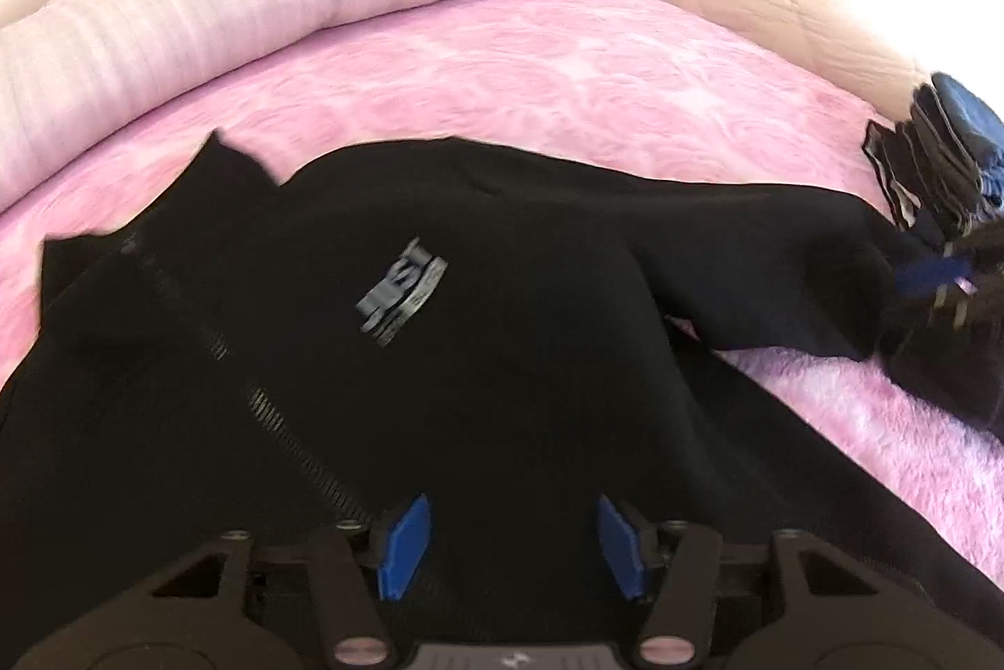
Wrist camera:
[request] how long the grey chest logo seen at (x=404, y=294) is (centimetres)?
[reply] roughly 5 cm
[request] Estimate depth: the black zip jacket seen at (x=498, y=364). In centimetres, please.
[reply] roughly 23 cm
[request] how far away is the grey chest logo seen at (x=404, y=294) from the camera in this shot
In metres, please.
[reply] roughly 0.25 m
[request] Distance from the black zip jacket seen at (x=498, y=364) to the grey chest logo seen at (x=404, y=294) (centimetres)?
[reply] roughly 6 cm
